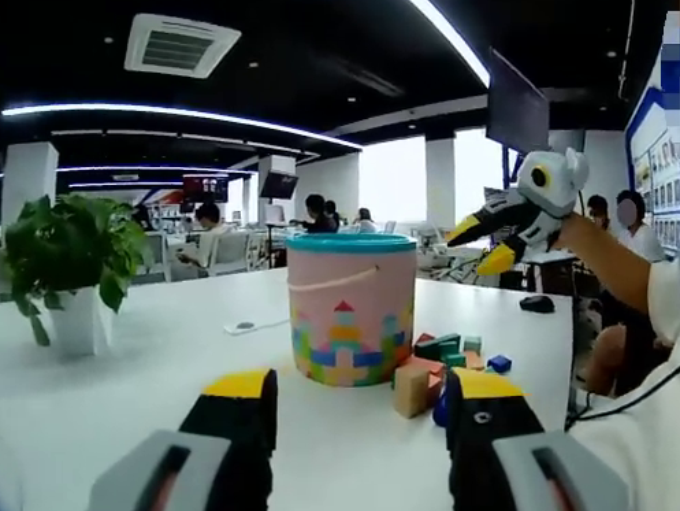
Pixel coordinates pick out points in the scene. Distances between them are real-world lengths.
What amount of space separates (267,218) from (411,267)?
346.1 cm

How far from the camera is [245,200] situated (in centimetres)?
598.8

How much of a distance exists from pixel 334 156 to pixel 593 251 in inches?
251.51

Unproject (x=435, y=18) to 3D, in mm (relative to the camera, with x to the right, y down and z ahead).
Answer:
(712, -1822, 1559)

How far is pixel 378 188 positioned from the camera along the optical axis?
5.684 meters

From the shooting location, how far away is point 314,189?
261.50 inches

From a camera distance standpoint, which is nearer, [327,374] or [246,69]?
[327,374]

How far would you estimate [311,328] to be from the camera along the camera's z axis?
38.3cm

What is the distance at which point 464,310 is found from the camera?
2.237ft

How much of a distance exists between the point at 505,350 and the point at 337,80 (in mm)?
3865

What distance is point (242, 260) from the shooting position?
2.841 metres

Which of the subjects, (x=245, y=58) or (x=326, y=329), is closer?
(x=326, y=329)

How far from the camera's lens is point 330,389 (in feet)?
1.214

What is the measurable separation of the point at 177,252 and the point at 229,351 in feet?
9.224

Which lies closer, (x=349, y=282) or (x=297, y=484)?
(x=297, y=484)

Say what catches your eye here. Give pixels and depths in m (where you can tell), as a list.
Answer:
- white counter (103, 380)
- pink toy bucket (352, 311): 0.362 m

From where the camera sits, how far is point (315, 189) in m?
6.602

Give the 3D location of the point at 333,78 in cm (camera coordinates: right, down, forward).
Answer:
(-11.7, -233.5, 330.0)
